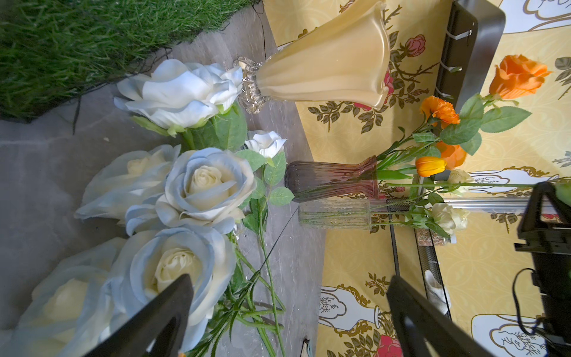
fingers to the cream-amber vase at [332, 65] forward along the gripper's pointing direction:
0.24 meters
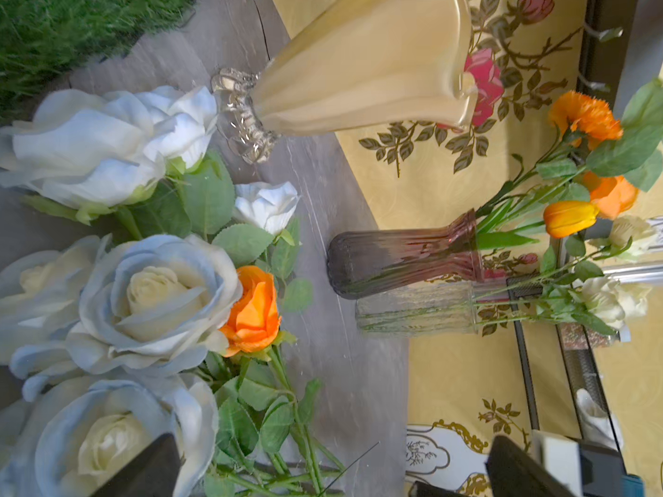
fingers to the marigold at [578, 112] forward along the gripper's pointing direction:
0.29 meters
